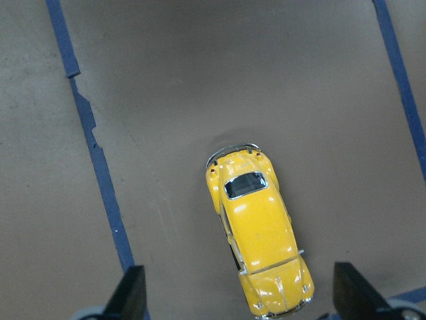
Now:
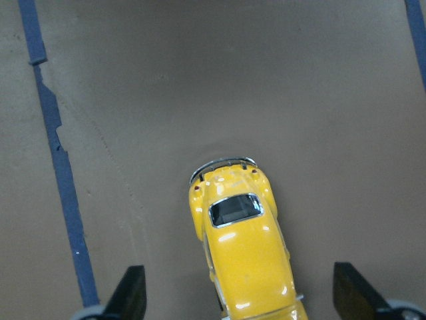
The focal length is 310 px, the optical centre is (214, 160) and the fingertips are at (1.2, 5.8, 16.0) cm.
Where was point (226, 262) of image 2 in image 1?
[241, 227]
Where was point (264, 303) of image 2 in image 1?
[272, 258]
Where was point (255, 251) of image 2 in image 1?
[263, 217]
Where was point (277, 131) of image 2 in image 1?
[275, 120]
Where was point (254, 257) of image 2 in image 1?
[263, 222]
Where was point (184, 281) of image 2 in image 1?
[206, 247]
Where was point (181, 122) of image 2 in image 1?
[195, 117]
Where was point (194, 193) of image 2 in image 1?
[210, 174]
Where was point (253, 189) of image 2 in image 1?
[258, 168]
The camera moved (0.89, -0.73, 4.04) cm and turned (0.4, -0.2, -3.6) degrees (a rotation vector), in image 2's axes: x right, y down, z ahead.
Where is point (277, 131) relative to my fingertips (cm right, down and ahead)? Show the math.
In image 1: (275, 120)
Lens distortion: small
With the camera's turn undone = (275, 120) rotated by (-0.4, 0.2, 3.6) degrees = (278, 126)
Shift in y = 126 - 131 = -5 px, too small to triangulate
Estimated depth ≈ 19.5 cm
Right of the camera = (x - centre x) × depth / focal length = (277 - 214) × 19.5 / 310 = 4.0 cm
Down from the camera = (y - centre y) × depth / focal length = (131 - 160) × 19.5 / 310 = -1.8 cm
Offset = (right, down, depth) - fingertips = (4.0, -1.8, 19.5) - (1.2, 5.8, 16.0) = (2.8, -7.6, 3.5) cm
Between the fingers? no
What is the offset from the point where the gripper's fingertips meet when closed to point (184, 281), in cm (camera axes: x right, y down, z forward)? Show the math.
In image 1: (206, 247)
Lens distortion: small
With the camera's turn undone = (206, 247) rotated by (-0.4, 0.2, 3.6) degrees = (202, 249)
Shift in y = 249 - 281 = -32 px
Pixels from centre = 249 - 160 = 89 px
Depth = (focal length × move down - pixels from centre × move ahead) / shift = (310 × (-0.73) - 89 × 4.04) / (-32) = (-226.3 - 359.56) / (-32) = -585.86 / (-32) = 18.3 cm
Right of the camera = (x - centre x) × depth / focal length = (184 - 214) × 18.3 / 310 = -1.8 cm
Down from the camera = (y - centre y) × depth / focal length = (281 - 160) × 18.3 / 310 = 7.1 cm
Offset = (right, down, depth) - fingertips = (-1.8, 7.1, 18.3) - (1.2, 5.8, 16.0) = (-3.0, 1.3, 2.3) cm
Between the fingers? no
